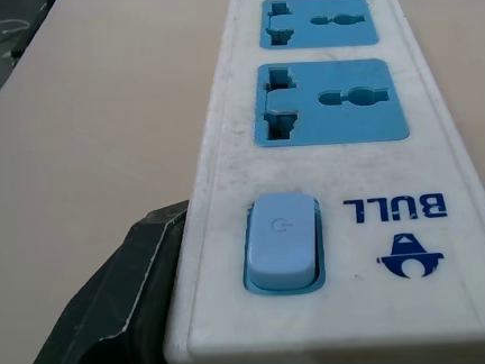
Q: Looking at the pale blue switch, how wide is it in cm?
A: 1.1 centimetres
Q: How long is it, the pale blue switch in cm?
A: 1.6 centimetres
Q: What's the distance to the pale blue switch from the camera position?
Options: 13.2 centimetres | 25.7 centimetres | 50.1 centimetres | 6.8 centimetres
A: 6.8 centimetres
